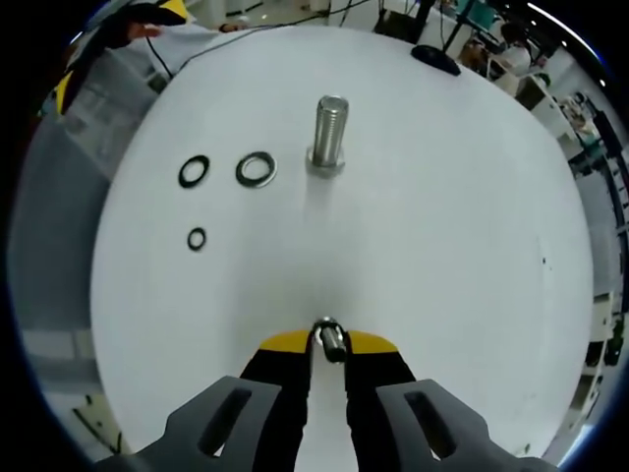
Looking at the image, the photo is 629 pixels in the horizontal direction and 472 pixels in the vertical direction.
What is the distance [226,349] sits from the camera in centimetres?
12.5

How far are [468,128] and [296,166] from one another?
0.791 ft

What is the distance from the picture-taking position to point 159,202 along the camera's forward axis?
147 mm

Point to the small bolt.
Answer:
(330,337)

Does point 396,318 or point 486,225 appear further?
point 486,225

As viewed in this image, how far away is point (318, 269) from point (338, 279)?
0.01m

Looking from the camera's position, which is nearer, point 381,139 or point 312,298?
point 312,298

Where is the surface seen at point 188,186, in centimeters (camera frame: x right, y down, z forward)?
(-11.7, -4.7, 15.2)

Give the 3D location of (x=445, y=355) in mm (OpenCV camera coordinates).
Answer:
(105, 97, 133)

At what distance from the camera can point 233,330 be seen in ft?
0.42

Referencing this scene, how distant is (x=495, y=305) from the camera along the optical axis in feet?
0.48

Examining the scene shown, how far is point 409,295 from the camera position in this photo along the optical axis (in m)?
0.14

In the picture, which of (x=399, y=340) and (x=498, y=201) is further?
(x=498, y=201)

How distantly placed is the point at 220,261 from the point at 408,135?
0.685 ft

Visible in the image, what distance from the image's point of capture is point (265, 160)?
16.2cm

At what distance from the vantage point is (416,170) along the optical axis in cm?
17.1

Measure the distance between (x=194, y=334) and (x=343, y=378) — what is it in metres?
0.12

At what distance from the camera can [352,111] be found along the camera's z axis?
0.18 meters
